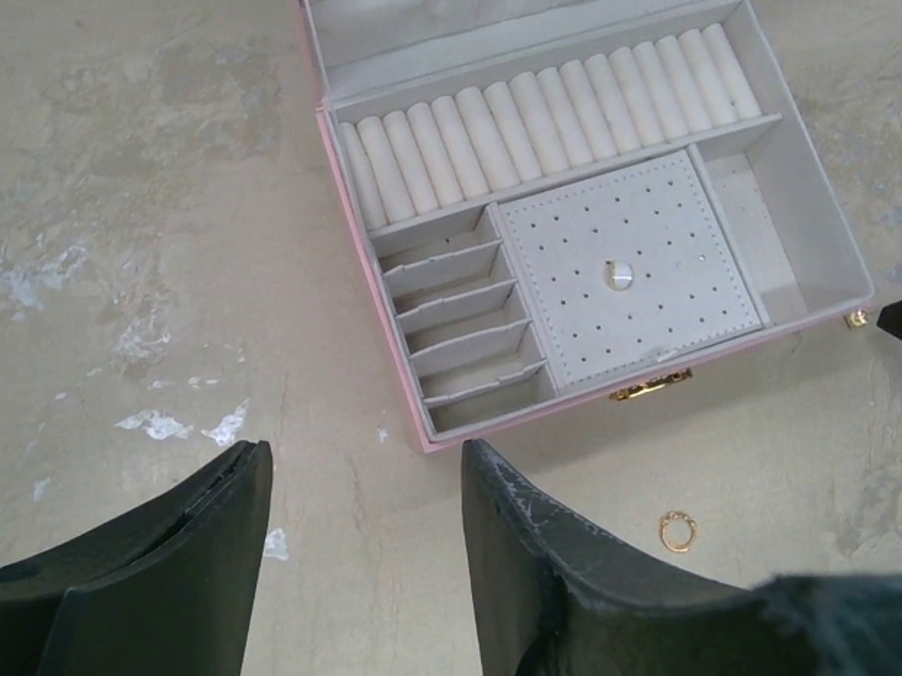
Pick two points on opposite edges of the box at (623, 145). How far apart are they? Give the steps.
Physical size: about 22.8 cm
Edges: (352, 233), (788, 92)
Size in pixels = sqrt((788 - 352)^2 + (233 - 92)^2) = 458 px
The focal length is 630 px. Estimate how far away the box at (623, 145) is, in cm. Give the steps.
Depth = focal length * physical size / size in pixels = 630 * 22.8 / 458 = 31.4 cm
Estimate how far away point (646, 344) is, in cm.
29.3
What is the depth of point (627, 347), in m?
0.292
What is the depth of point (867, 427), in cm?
36.8
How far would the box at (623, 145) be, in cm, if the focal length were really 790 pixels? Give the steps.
Depth = focal length * physical size / size in pixels = 790 * 22.8 / 458 = 39.3 cm
